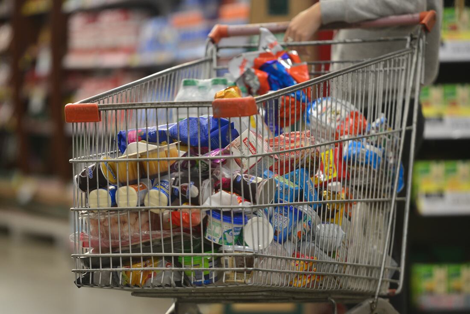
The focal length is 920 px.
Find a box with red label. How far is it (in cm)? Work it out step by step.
Position in the image: (249, 150)
Endpoints: (230, 143), (271, 165)
Size in pixels = √((271 − 230)² + (165 − 143)²) = 47 px
Physical size ≈ 9.4 cm
Distance = focal length × physical size / size in pixels = 920 × 9.4 / 47 = 184.0 cm
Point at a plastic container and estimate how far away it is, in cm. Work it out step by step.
Position in the image: (118, 229)
Endpoints: (80, 233), (164, 228)
Size in pixels = √((164 − 80)² + (233 − 228)²) = 84 px
Physical size ≈ 17.1 cm
Distance = focal length × physical size / size in pixels = 920 × 17.1 / 84 = 187.3 cm
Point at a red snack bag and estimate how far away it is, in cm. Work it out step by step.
Position in the image: (295, 155)
Endpoints: (269, 168), (314, 139)
Size in pixels = √((314 − 269)² + (168 − 139)²) = 54 px
Physical size ≈ 11.2 cm
Distance = focal length × physical size / size in pixels = 920 × 11.2 / 54 = 190.8 cm
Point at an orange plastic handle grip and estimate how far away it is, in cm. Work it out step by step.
Position in the image: (282, 27)
Endpoints: (208, 34), (434, 19)
Size in pixels = √((434 − 208)² + (34 − 19)²) = 226 px
Physical size ≈ 56.2 cm
Distance = focal length × physical size / size in pixels = 920 × 56.2 / 226 = 228.8 cm
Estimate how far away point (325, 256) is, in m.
1.97
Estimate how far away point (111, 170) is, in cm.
185.9
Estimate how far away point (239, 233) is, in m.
1.80
